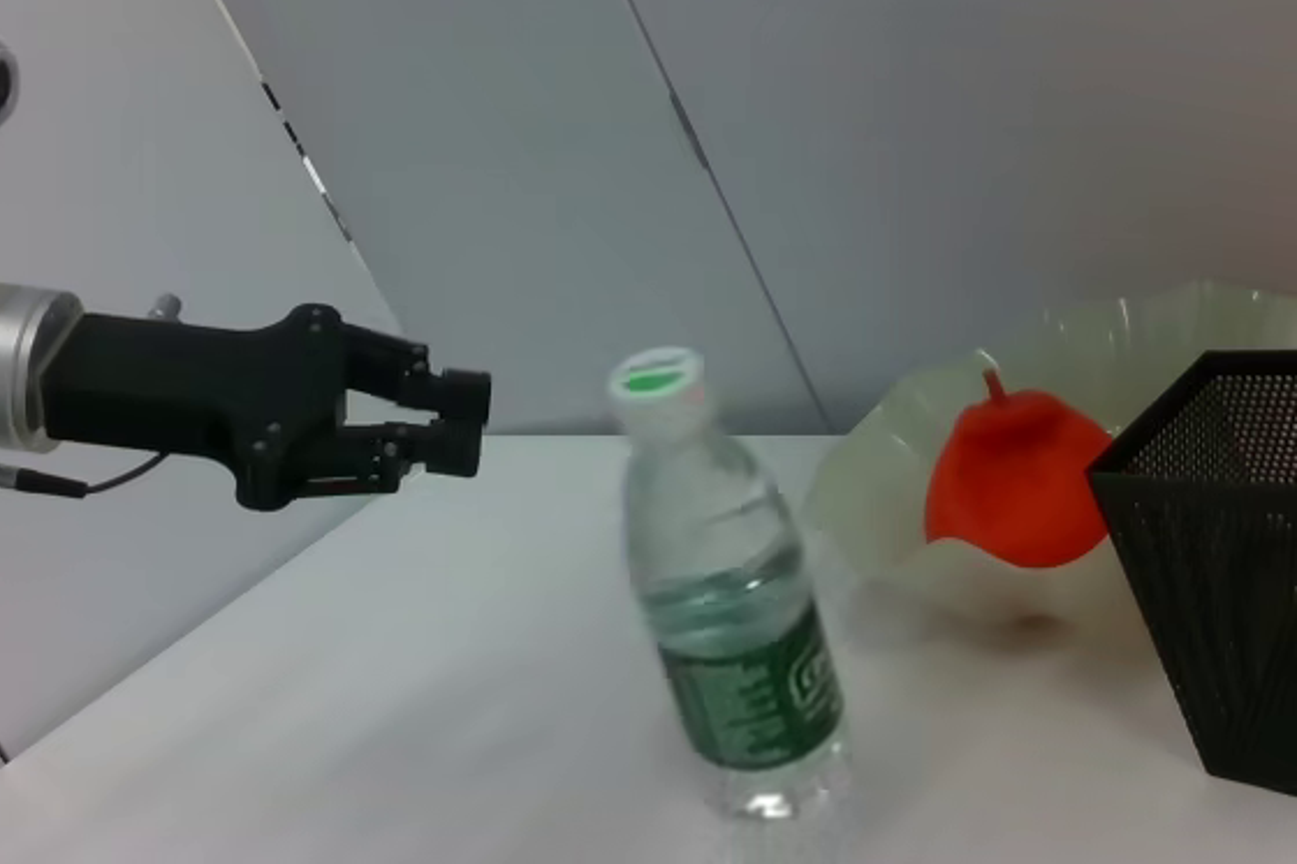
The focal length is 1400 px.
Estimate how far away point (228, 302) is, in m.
1.053
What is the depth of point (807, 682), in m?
0.469
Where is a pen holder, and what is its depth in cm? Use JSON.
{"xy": [1196, 482], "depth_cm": 38.1}
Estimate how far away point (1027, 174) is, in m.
0.654
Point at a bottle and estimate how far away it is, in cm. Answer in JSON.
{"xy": [719, 568], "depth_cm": 45.9}
